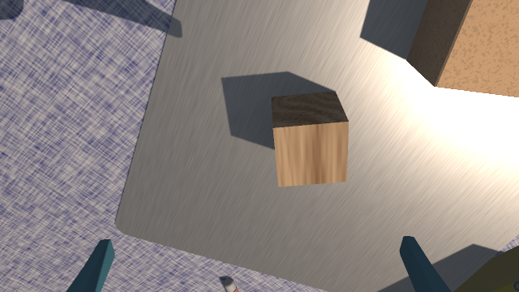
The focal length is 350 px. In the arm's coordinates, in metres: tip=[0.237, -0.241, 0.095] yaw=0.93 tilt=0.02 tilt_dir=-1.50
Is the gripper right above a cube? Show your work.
Cube: at (310, 139)
Where the gripper would land: (259, 95)
Error right in the picture ≈ 0.029 m
Error up in the picture ≈ -0.008 m
Picture right, in the arm's axes = (cos(yaw), sin(yaw)) = (cos(0.93), sin(0.93)) = (0.598, 0.802)
Picture up, in the arm's axes = (-sin(yaw), cos(yaw)) = (-0.802, 0.598)
Move = error right × picture right + error up × picture up = 0.029 × (0.598, 0.802) + (-0.008) × (-0.802, 0.598) = (0.024, 0.018) m
Goal = tip + move = (0.237, -0.241) + (0.024, 0.018) = (0.261, -0.223) m
Length of the move = √(0.024² + 0.018²) = 0.030 m
Lined up (within 0.02 m)? 0.030 ≥ 0.02, so no
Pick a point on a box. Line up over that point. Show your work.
Box: at (469, 45)
Where the gripper would land: (259, 95)
Error right in the picture ≈ 0.102 m
Error up in the picture ≈ 0.045 m
Picture right, in the arm's axes = (cos(yaw), sin(yaw)) = (cos(0.93), sin(0.93)) = (0.598, 0.802)
Picture up, in the arm's axes = (-sin(yaw), cos(yaw)) = (-0.802, 0.598)
Move = error right × picture right + error up × picture up = 0.102 × (0.598, 0.802) + 0.045 × (-0.802, 0.598) = (0.025, 0.109) m
Goal = tip + move = (0.237, -0.241) + (0.025, 0.109) = (0.262, -0.132) m
Length of the move = √(0.025² + 0.109²) = 0.112 m
Already lined up (within 0.02 m)? 0.112 ≥ 0.02, so no
